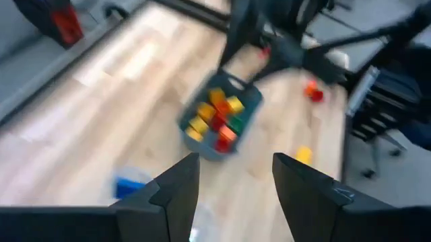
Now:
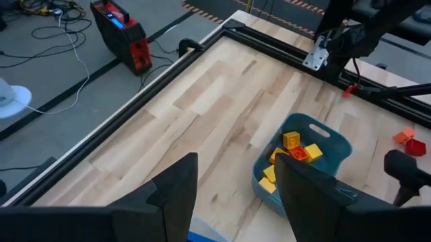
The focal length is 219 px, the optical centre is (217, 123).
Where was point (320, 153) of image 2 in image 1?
[241, 105]
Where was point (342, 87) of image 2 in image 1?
[261, 48]
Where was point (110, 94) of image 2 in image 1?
[37, 71]
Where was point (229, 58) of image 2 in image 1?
[158, 24]
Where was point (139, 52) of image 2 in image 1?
[68, 23]
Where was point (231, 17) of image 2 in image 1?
out of view
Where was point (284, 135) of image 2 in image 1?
[210, 92]
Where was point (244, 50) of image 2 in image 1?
[173, 15]
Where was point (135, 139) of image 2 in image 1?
[63, 107]
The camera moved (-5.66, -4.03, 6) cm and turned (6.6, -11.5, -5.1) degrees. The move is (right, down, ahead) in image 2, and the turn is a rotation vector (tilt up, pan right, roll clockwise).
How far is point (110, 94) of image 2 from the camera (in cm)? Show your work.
Match in image 1: (37, 71)
Lens distortion: small
With the camera's turn undone = (37, 71) rotated by (-6.6, 11.5, 5.1) degrees = (107, 90)
Disparity in y = 90 - 94 = -4 px, too small to triangulate
Depth by eye ≈ 164.7 cm
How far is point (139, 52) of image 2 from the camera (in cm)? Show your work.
Match in image 1: (68, 23)
Lens distortion: small
With the camera's turn undone = (68, 23) rotated by (-6.6, 11.5, 5.1) degrees = (137, 51)
Disparity in x = 137 - 139 = -2 px, too small to triangulate
Depth by eye ≈ 161.4 cm
